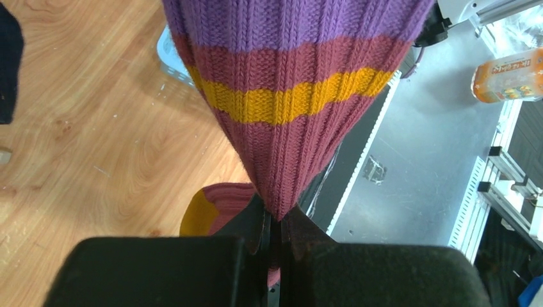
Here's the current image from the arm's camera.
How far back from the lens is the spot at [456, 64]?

About 68.0 centimetres.

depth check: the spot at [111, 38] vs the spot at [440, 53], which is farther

The more distant is the spot at [440, 53].

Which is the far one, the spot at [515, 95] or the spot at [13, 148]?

The farther one is the spot at [515, 95].

